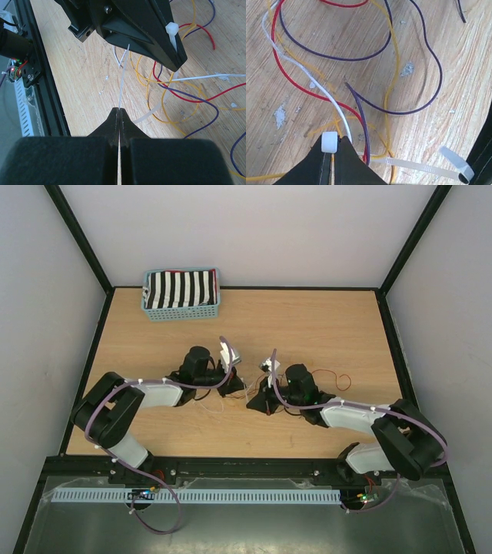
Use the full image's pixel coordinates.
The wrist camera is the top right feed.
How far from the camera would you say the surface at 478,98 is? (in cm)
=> Approximately 27.4 cm.
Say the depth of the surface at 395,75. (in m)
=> Approximately 0.251 m.
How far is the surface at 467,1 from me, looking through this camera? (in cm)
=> Approximately 31.1 cm.
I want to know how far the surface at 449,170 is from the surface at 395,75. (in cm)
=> Approximately 8.8 cm.
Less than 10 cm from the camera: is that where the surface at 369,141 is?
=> No.
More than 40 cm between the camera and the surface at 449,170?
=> No.
